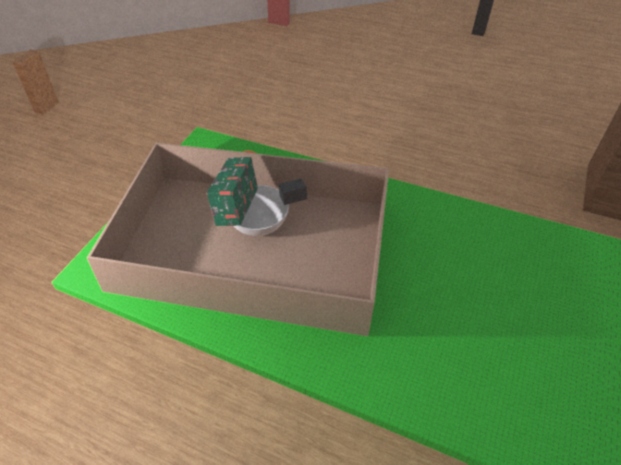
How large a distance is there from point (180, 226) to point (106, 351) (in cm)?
85.0

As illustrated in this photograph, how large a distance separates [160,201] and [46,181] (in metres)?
1.48

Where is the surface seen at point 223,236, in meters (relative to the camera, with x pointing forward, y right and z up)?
(1.273, -0.215, -0.010)

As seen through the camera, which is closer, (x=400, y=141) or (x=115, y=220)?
(x=115, y=220)

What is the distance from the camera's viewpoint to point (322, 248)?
125.2 centimetres

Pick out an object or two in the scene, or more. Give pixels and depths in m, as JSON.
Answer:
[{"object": "bowl", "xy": [264, 212], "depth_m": 1.324}, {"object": "box", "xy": [233, 191], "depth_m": 1.118}, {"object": "block", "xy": [293, 191], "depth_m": 1.238}]

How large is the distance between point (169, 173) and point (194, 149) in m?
0.13

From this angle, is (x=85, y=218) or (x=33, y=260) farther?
(x=85, y=218)

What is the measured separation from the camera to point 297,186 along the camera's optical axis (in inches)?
48.94

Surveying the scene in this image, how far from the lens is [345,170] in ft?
4.25

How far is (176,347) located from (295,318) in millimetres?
953

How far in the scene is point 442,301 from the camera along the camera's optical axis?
1.16m

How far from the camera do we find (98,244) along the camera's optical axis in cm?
109.9

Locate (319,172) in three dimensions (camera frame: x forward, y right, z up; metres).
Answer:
(1.314, 0.021, 0.149)

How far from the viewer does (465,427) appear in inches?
38.22

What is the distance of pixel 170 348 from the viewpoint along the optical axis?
1890 millimetres

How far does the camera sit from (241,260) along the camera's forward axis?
122.2 centimetres

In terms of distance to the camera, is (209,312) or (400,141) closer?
(209,312)
